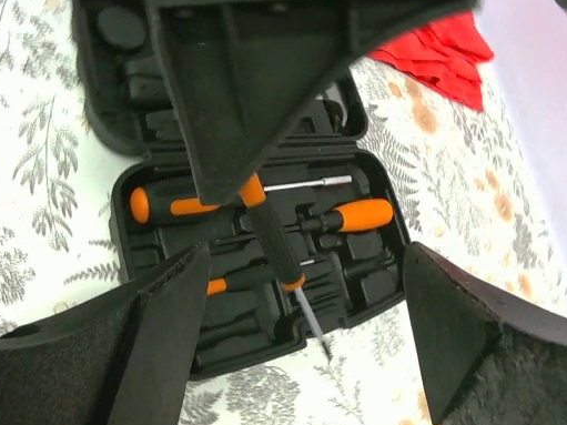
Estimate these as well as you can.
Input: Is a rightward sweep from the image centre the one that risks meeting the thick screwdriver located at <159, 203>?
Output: no
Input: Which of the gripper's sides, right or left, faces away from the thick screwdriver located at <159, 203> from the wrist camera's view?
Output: right
